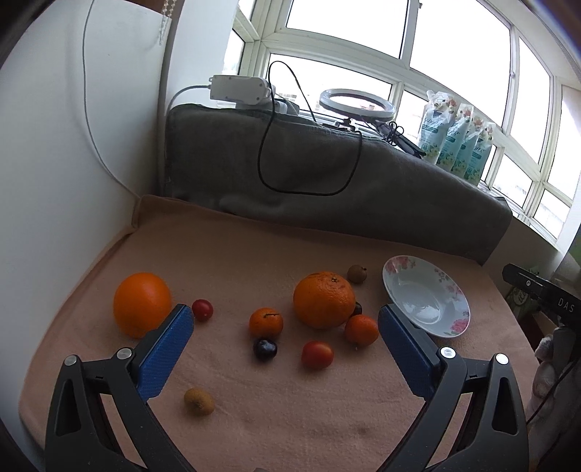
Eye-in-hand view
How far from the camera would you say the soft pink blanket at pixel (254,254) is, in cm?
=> 33.9 centimeters
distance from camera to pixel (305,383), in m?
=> 0.190 meters
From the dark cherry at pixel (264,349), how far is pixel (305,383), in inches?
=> 2.2 inches
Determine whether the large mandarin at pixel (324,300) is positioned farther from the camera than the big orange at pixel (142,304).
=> yes
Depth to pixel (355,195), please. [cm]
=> 35.6 centimeters
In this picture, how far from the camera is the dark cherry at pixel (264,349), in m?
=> 0.201 meters
